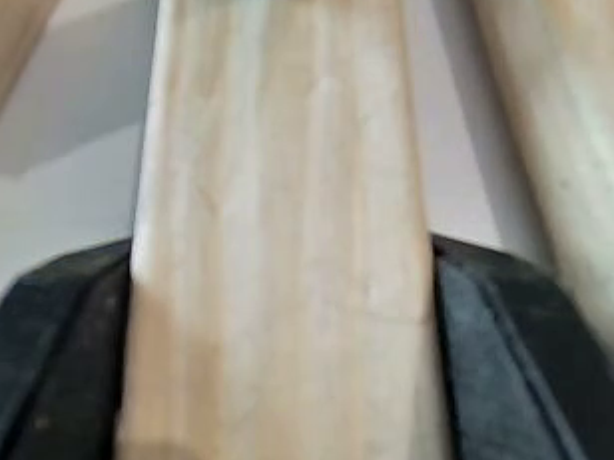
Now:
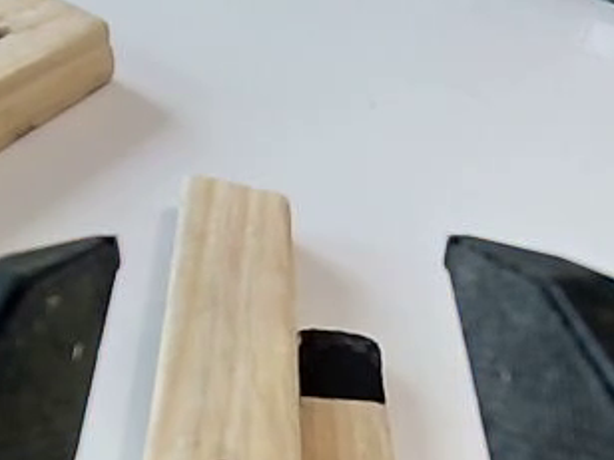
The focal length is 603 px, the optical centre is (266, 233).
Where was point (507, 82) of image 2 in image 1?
out of view
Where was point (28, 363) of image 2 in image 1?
on the gripper
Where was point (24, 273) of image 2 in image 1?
on the gripper
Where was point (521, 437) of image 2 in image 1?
on the gripper
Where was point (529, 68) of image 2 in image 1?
out of view
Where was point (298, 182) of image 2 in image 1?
out of view
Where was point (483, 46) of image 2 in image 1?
out of view
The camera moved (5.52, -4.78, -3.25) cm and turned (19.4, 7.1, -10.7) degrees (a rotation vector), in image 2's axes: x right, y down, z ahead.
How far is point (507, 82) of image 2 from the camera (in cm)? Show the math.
Same point in image 1: out of view, so can't triangulate
Depth by eye: about 33.4 cm
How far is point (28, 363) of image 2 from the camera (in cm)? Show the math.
Same point in image 1: it moves with the camera, so can't triangulate
Depth by eye: about 7.2 cm
